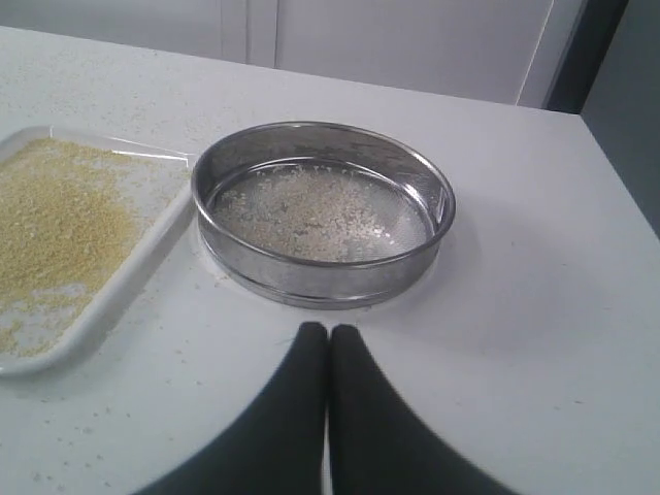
white tray (x, y): (125,284)
measured depth of point (655,70): 63 centimetres
point (638,269) depth estimate: 42 centimetres
